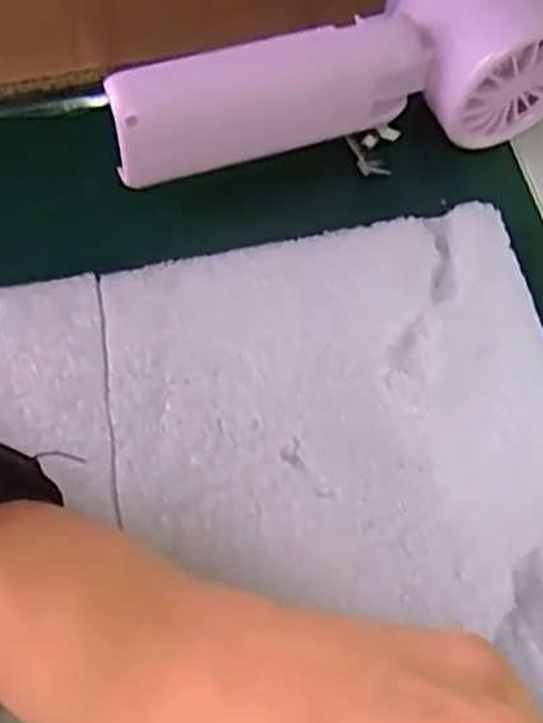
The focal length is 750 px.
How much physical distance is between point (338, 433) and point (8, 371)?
0.348 feet

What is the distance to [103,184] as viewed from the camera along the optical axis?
0.337 m

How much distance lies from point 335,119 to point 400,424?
11.2 centimetres

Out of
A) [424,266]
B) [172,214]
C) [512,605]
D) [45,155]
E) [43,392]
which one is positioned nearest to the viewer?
[512,605]

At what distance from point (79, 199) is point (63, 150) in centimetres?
3.2

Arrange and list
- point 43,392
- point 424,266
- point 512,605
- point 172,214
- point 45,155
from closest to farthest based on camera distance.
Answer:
point 512,605 → point 43,392 → point 424,266 → point 45,155 → point 172,214

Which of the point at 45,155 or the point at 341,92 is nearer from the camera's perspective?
the point at 341,92

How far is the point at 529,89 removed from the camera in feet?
0.939

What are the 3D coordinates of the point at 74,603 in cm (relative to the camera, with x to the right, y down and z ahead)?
(-4.1, 5.1, 15.4)

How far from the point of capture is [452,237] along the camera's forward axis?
10.58 inches

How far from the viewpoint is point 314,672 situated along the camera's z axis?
146 millimetres

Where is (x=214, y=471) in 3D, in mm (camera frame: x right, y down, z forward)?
(-17, 34, 228)

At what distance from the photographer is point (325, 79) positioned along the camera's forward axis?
258 millimetres

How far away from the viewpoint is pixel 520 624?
0.214m

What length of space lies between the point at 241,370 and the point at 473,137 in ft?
0.419

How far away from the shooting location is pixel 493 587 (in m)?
0.216

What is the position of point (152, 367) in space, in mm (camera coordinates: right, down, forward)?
(-38, 2, 243)

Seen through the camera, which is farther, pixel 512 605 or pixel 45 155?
pixel 45 155

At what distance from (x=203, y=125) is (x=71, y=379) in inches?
3.63

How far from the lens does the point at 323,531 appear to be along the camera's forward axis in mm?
222

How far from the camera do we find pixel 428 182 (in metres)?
0.299

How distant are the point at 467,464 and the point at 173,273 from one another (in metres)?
0.116
